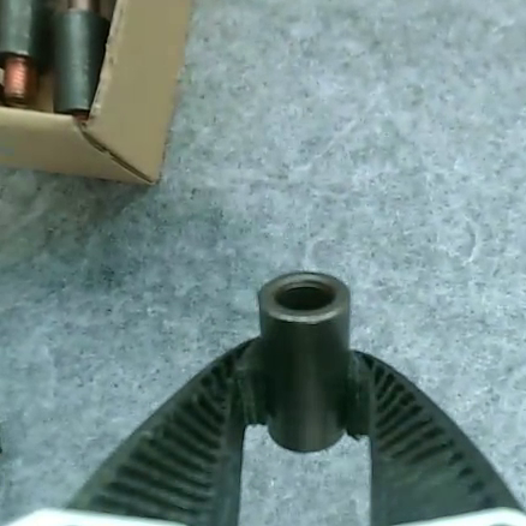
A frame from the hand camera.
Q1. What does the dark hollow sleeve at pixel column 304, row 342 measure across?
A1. About 1.8 cm, judging by the image.

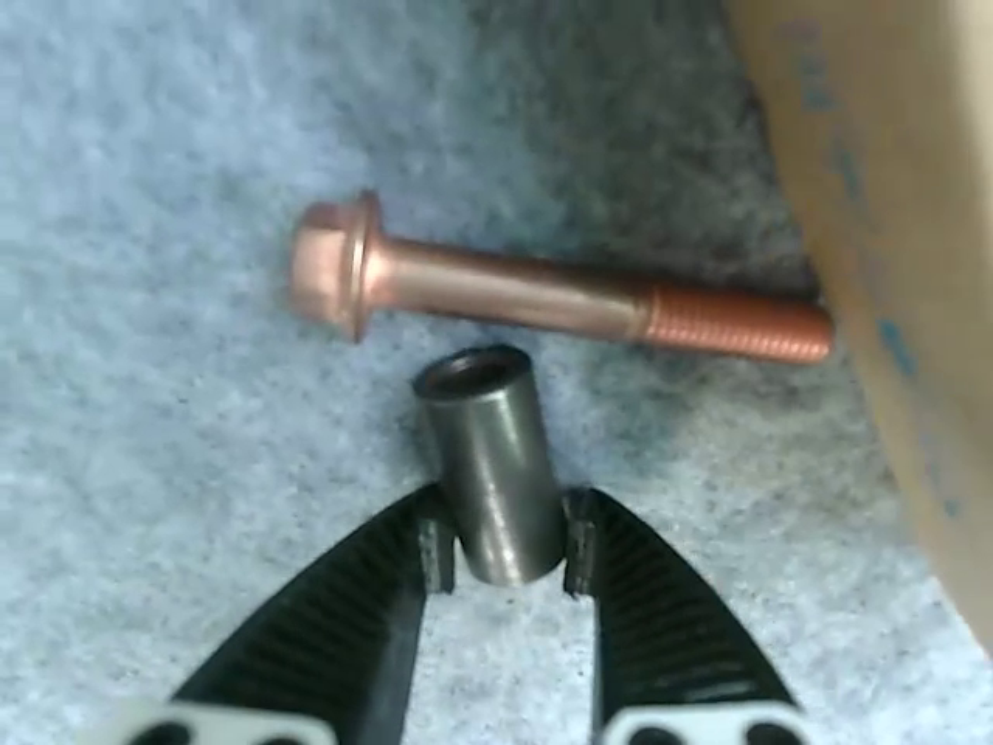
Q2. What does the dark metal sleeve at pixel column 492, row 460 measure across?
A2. About 1.7 cm, judging by the image.

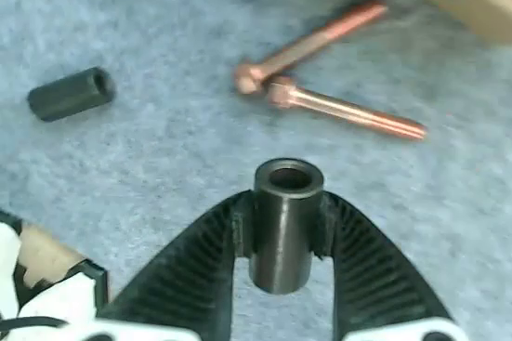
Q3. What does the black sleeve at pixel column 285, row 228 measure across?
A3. About 2.7 cm, judging by the image.

